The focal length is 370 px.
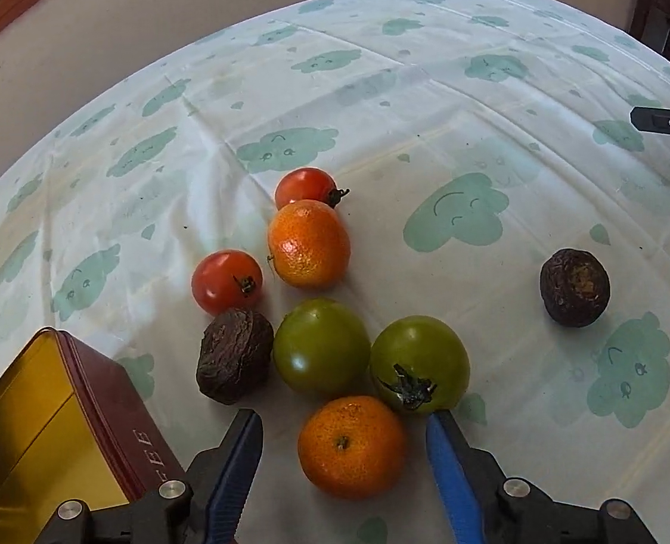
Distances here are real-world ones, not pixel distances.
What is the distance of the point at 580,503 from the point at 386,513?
0.269 ft

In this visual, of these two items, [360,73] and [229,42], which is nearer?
[360,73]

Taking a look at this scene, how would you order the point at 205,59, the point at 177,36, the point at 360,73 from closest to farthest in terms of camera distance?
the point at 360,73 → the point at 205,59 → the point at 177,36

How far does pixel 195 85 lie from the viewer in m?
0.335

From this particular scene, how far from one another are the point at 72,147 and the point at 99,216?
0.191 metres

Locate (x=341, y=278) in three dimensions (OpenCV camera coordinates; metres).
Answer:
(0.003, 0.003, 0.161)

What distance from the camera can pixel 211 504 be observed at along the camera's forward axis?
63 millimetres

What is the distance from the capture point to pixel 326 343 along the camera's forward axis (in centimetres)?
12.5

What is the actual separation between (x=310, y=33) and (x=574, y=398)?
0.439 meters

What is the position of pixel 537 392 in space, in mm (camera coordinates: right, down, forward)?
(85, 48, 131)

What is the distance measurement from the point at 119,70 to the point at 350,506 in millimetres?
787

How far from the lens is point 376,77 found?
28.1 cm

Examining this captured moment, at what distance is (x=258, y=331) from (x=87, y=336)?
5.09 inches

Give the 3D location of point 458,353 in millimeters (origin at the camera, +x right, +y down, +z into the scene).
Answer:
(42, 27, 117)

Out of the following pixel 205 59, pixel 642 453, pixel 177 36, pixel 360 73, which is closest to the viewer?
pixel 642 453

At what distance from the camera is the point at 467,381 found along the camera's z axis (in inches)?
4.64

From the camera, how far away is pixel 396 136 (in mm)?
231

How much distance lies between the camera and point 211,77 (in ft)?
1.111

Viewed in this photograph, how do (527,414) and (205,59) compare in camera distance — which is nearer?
(527,414)

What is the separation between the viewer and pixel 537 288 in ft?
0.515

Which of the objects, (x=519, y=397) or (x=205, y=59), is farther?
(x=205, y=59)

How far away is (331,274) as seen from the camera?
0.154 metres

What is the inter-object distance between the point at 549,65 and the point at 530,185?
20.9 centimetres
